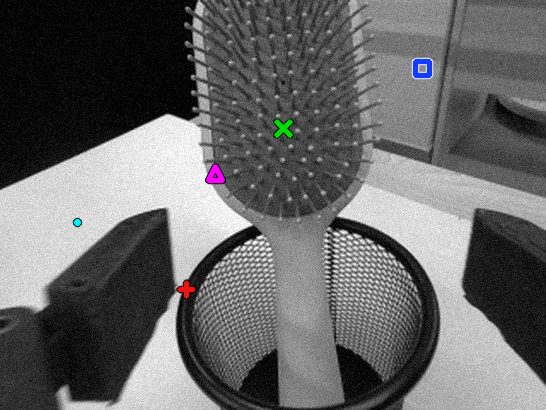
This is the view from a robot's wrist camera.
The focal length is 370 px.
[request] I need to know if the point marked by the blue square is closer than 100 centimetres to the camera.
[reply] No.
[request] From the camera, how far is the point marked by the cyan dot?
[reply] 34.4 centimetres.
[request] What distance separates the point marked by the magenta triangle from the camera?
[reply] 14.5 centimetres.
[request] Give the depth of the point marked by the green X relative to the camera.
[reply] 14.5 centimetres.
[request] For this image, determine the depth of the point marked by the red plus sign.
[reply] 13.7 centimetres.
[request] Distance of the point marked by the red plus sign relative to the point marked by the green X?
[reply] 7.1 centimetres.
